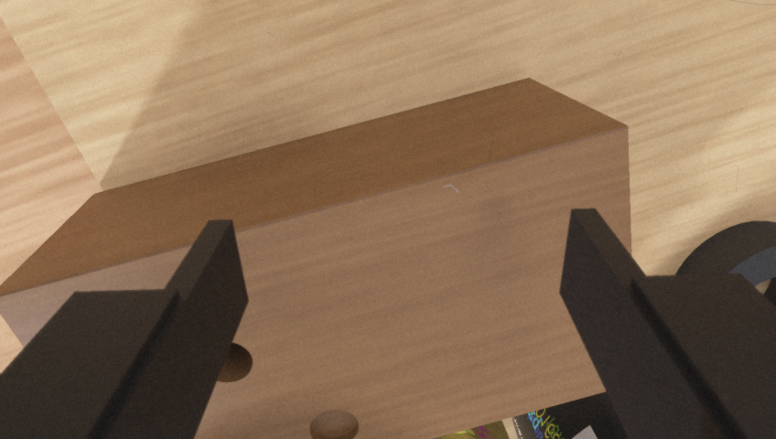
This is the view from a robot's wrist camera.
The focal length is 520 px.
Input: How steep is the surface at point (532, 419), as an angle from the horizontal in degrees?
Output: 86
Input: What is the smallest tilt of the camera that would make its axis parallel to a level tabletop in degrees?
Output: 64
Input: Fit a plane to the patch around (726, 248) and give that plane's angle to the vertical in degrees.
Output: 0
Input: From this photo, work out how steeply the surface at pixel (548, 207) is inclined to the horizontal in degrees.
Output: 0
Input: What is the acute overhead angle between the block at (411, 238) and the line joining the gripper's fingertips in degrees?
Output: 11
